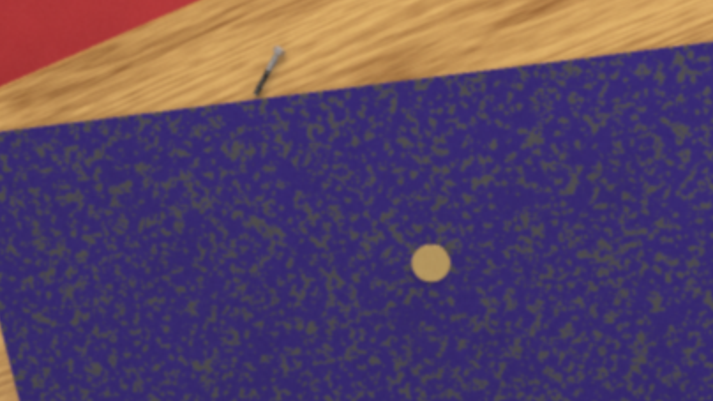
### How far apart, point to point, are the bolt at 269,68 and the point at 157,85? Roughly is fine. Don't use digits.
seven centimetres

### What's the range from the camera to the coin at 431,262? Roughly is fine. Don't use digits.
forty-two centimetres

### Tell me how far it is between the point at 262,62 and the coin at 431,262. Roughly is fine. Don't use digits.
fifteen centimetres

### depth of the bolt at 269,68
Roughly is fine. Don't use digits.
forty centimetres

